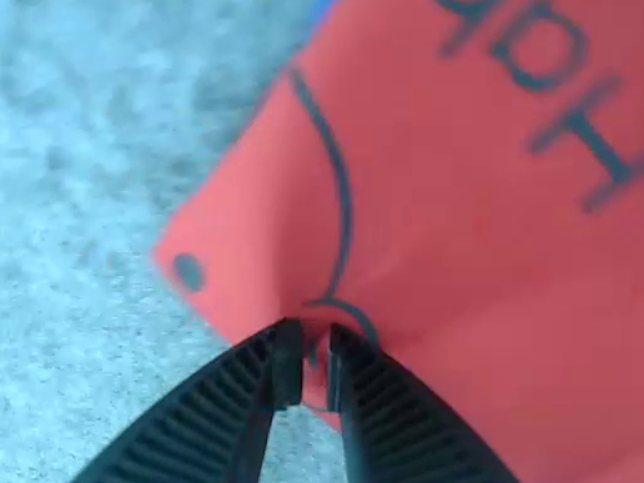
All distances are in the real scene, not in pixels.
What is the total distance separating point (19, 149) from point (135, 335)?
7.1 cm

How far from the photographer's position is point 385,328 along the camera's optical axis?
0.153 metres

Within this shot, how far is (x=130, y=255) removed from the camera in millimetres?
175

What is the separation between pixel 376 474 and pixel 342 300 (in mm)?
66

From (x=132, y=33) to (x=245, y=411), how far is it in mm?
92

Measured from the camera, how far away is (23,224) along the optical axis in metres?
0.173

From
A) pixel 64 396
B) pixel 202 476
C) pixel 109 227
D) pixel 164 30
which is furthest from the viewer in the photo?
pixel 64 396

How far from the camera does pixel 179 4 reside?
131mm

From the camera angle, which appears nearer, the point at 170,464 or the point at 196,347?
the point at 170,464

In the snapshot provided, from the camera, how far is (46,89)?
0.480ft

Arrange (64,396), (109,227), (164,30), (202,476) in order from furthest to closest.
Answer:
(64,396) > (109,227) > (164,30) > (202,476)

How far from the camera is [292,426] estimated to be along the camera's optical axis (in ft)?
0.692

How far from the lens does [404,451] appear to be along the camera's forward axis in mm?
92

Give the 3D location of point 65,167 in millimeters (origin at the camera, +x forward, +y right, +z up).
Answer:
(159, -72, 21)

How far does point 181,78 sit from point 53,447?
176 millimetres

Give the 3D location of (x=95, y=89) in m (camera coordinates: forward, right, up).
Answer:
(0.145, -0.057, 0.039)

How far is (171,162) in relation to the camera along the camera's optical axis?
0.154 metres

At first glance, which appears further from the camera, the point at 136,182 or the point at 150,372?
the point at 150,372

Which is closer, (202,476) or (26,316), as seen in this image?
(202,476)

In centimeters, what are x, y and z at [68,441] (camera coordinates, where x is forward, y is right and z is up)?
(23.3, -10.4, -8.2)

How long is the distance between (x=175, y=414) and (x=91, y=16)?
95 mm

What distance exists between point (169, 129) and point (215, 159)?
0.014 m

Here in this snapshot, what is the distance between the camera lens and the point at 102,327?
194mm
